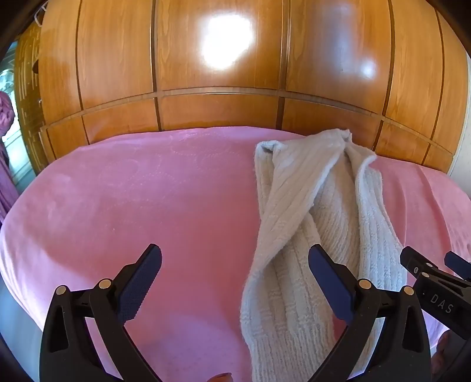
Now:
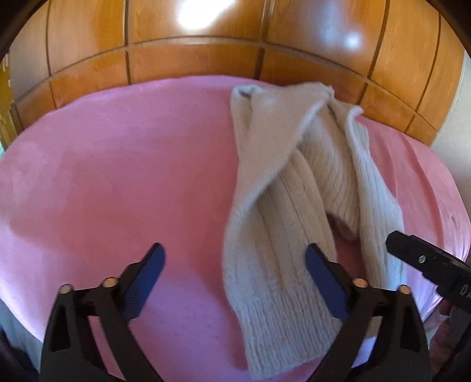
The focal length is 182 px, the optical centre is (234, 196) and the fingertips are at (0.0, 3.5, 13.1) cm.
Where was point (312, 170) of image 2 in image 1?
[319, 234]
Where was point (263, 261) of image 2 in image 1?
[273, 307]
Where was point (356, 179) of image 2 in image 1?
[359, 237]
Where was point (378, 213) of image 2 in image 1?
[377, 268]
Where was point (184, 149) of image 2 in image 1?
[212, 205]
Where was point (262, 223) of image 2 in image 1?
[275, 278]
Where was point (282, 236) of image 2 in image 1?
[289, 290]
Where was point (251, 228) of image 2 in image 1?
[265, 284]
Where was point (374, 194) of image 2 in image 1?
[375, 250]
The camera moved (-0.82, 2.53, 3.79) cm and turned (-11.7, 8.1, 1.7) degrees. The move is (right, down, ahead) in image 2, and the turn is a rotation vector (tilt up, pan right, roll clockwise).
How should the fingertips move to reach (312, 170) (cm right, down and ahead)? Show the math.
Match in image 1: (319, 234)
Lens distortion: too large to triangulate
Estimated depth ≈ 18.2 cm
Right of the camera ≈ 8.3 cm
Down from the camera ≈ -2.7 cm
From the fingertips = (right, down, depth) − fingertips = (8.3, -2.7, 18.2) − (0.0, 3.5, 13.1) = (8.3, -6.2, 5.1) cm
Between the fingers? no
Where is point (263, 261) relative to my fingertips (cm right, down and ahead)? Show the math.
Match in image 1: (273, 307)
Lens distortion: too large to triangulate
Estimated depth ≈ 14.0 cm
Right of the camera ≈ 2.4 cm
Down from the camera ≈ 5.3 cm
From the fingertips = (right, down, depth) − fingertips = (2.4, 5.3, 14.0) − (0.0, 3.5, 13.1) = (2.4, 1.8, 0.9) cm
Between the fingers? no
